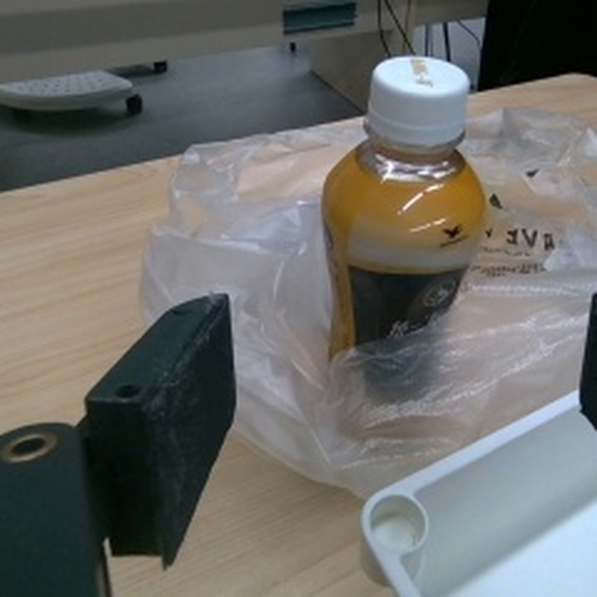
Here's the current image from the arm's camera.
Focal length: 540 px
the white cap width (inches) = 1.1
camera depth of the white cap (inches) = 6.0
